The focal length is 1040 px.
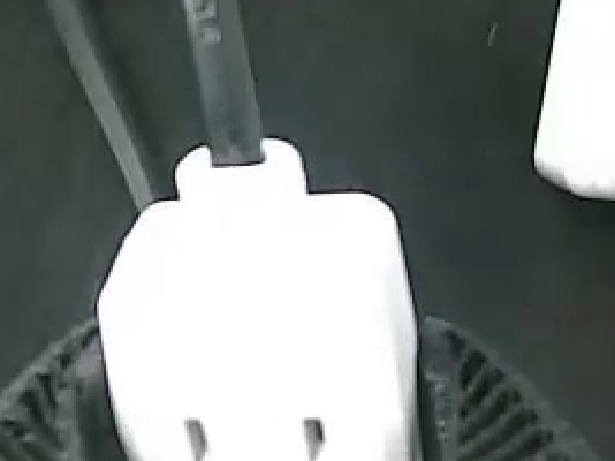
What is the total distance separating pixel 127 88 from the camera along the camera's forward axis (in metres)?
0.182

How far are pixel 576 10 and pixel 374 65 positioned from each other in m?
0.036

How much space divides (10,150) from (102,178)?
0.016 metres

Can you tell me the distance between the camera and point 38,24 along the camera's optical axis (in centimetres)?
17.8

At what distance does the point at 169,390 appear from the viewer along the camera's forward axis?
0.113m

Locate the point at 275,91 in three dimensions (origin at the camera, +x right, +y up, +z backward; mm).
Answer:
(-6, 25, -184)

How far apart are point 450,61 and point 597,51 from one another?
0.087 ft

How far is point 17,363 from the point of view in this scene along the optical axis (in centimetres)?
18.7

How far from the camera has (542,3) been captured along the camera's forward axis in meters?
0.187

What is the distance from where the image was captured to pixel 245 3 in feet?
0.596

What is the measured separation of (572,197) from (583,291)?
1.8cm

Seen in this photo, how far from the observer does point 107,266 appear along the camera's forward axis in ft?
0.611

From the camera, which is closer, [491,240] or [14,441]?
[14,441]

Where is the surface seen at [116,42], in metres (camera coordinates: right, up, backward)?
(-0.033, 0.032, -0.180)

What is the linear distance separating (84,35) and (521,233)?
86 millimetres

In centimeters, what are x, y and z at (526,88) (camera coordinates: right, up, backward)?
(4.0, 2.6, -18.9)

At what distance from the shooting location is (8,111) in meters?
0.180

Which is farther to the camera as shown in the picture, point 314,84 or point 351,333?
point 314,84

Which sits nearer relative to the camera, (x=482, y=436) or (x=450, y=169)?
(x=482, y=436)

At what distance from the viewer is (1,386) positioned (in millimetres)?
187

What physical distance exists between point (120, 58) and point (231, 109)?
7.1cm
